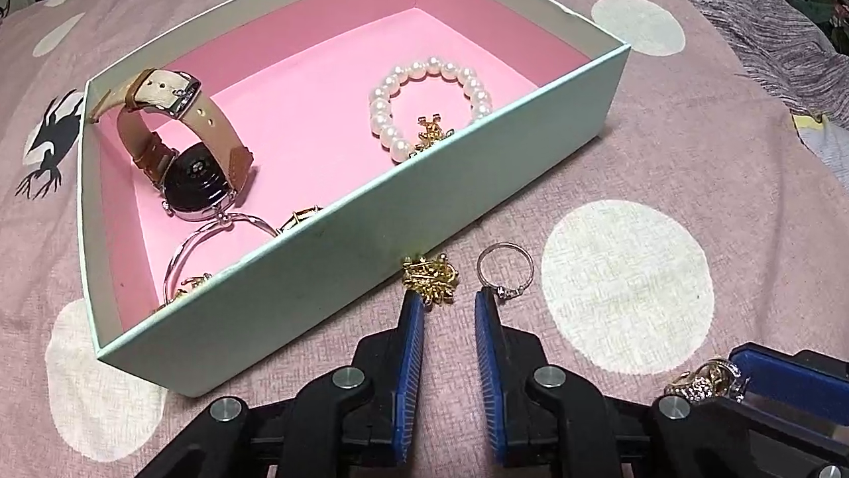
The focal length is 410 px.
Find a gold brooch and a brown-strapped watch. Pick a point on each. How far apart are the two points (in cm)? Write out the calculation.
Gold brooch: at (434, 278), depth ≈ 13.0 cm
Brown-strapped watch: at (198, 182), depth ≈ 14.4 cm
Gap across the image ≈ 10.4 cm
Depth gap = 14.4 - 13.0 = 1.4 cm
Distance = sqrt(gap across the image^2 + depth gap^2) = sqrt(10.4^2 + 1.4^2) = 10.5 cm
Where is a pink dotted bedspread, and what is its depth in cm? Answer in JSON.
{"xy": [695, 233], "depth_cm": 14.3}
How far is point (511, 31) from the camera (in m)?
0.186
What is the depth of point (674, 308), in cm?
12.5
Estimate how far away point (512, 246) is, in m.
0.142
